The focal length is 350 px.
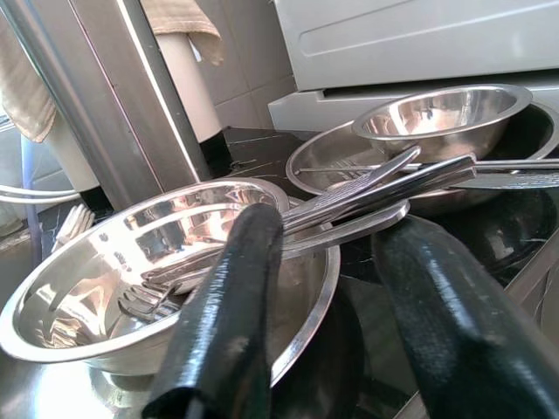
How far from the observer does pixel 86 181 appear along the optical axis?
43.1cm

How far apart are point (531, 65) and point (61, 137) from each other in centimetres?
48.8

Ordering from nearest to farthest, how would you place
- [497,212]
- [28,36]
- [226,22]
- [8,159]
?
[497,212] < [28,36] < [8,159] < [226,22]

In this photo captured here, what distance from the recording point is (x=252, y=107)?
70.2 centimetres

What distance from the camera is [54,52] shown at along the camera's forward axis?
29.8 cm

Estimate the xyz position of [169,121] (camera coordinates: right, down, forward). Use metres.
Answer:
(-0.108, -0.081, 0.340)

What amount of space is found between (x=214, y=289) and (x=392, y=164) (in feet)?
0.204

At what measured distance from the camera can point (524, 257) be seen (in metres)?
0.177

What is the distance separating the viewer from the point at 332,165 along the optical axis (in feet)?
1.012

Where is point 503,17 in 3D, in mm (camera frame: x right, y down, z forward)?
(202, -170, 316)

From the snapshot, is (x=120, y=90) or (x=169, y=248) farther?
(x=120, y=90)

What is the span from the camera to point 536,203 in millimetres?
208

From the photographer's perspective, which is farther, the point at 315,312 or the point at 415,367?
the point at 315,312

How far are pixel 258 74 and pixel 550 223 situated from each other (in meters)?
0.599

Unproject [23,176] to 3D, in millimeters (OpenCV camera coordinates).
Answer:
(-346, -38, 467)

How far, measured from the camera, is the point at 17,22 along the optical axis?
0.291 meters

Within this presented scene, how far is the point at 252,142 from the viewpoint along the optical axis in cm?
54.2

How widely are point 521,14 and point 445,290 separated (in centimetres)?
35.2

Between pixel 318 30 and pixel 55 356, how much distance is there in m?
0.467

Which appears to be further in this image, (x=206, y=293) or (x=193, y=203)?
(x=193, y=203)

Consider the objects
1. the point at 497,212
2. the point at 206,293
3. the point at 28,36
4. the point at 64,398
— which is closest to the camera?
the point at 206,293

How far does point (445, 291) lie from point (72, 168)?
0.460 m

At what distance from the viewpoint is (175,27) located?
0.438 meters
